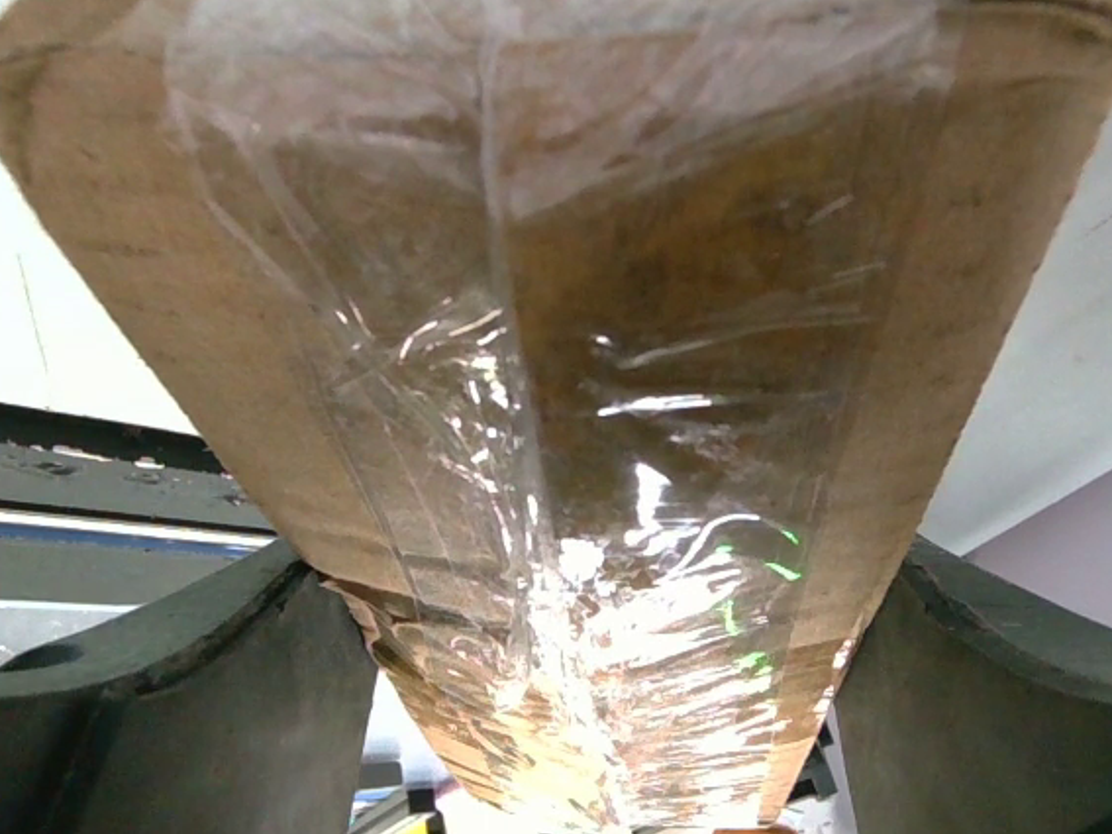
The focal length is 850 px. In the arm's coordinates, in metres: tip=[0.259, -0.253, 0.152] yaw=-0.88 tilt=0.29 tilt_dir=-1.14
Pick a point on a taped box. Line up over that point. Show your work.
Taped box: pixel (548, 208)
Where the gripper would land: (606, 492)
Offset right in the picture: about -0.010 m
Offset up in the picture: about 0.094 m
Picture right, in the arm's axes = (cos(yaw), sin(yaw)) = (cos(-0.88), sin(-0.88)) = (0.637, -0.771)
Picture up, in the arm's axes = (-sin(yaw), cos(yaw)) = (0.771, 0.637)
Move = offset right * picture right + offset up * picture up = -0.010 * (0.637, -0.771) + 0.094 * (0.771, 0.637) = (0.066, 0.068) m
Goal = tip + move = (0.259, -0.253) + (0.066, 0.068) = (0.325, -0.185) m
Length of the move = sqrt(0.066^2 + 0.068^2) = 0.095 m
Lined up before moving (within 0.02 m)? 0.095 >= 0.02, so no
